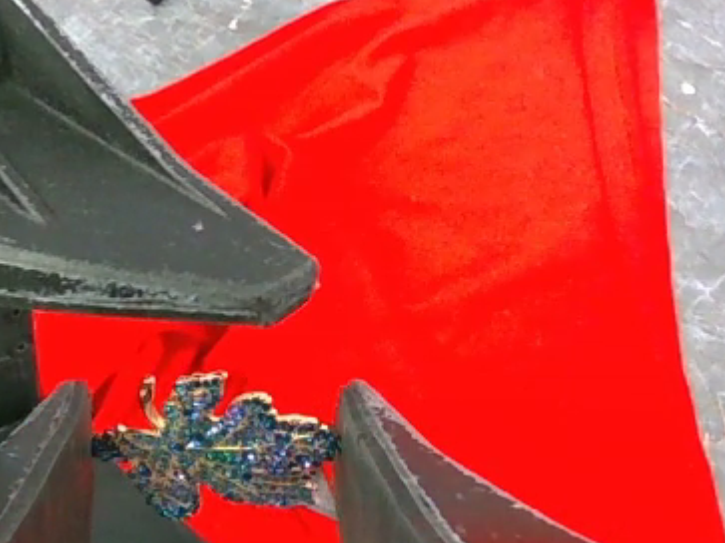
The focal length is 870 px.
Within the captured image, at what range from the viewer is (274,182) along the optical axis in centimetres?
44.7

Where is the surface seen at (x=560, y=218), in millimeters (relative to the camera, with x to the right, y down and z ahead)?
(107, -29, 505)

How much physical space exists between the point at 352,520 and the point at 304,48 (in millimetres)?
463

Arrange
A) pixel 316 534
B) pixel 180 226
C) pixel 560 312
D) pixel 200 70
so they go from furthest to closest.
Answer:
1. pixel 200 70
2. pixel 560 312
3. pixel 316 534
4. pixel 180 226

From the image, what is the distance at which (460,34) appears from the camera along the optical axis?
56.9cm

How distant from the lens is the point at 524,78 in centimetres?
55.3

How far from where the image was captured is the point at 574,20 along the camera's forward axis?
57.2 cm

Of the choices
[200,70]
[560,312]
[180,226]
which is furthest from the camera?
[200,70]

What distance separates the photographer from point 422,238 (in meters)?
0.497

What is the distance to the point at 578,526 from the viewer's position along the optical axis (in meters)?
0.426

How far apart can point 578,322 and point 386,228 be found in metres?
0.114

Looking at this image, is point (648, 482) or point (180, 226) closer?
point (180, 226)

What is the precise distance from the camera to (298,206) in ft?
1.485

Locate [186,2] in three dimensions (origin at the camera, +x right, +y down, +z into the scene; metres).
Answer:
(-0.123, -0.187, 0.595)

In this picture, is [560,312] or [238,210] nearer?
[238,210]

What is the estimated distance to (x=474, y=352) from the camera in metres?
0.464

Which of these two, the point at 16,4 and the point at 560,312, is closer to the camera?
the point at 16,4

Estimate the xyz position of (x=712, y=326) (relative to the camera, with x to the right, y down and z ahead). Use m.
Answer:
(0.179, 0.029, 0.482)

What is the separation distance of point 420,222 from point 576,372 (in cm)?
11.7

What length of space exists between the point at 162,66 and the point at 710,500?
1.338 feet

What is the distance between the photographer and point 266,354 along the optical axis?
1.386 feet

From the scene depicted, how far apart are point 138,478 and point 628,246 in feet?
1.318

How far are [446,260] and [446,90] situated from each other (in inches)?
4.72
